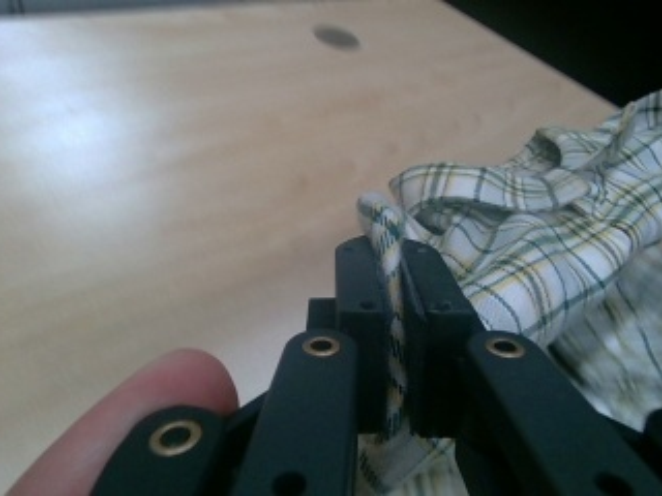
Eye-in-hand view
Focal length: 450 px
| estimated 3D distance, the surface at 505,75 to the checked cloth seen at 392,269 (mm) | 479 |
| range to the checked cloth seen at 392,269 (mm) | 100 |
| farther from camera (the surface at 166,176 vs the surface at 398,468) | surface at 166,176 |
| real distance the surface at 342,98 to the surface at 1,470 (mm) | 325 |
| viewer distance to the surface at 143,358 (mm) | 192 |
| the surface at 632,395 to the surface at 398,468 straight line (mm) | 203 |
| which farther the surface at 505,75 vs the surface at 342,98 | surface at 505,75 |
